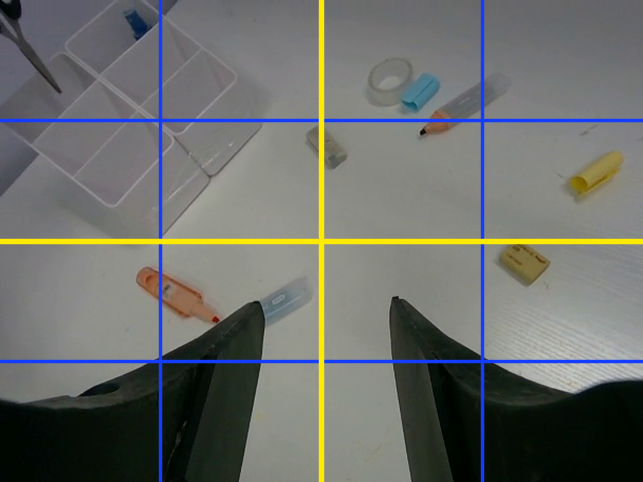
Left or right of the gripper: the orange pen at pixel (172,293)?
Left

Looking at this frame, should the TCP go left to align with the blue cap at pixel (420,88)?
Nope

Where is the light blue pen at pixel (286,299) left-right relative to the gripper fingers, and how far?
4.1 centimetres to the left

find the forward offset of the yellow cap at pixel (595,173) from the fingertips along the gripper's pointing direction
About 18.5 centimetres

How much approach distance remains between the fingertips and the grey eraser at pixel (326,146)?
About 28.7 centimetres

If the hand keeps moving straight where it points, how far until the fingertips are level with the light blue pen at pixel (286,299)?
About 12.8 centimetres

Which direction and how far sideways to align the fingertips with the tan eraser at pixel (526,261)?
15.2 centimetres to the right

